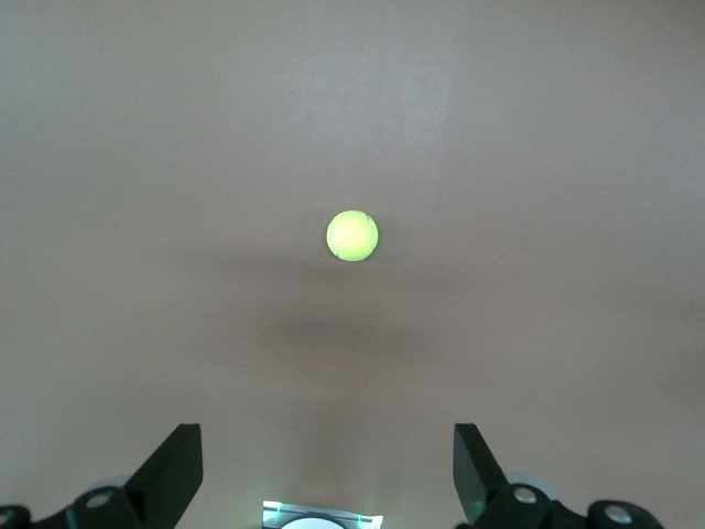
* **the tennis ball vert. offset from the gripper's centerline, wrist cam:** 3 inches up
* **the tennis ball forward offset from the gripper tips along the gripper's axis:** 14 inches
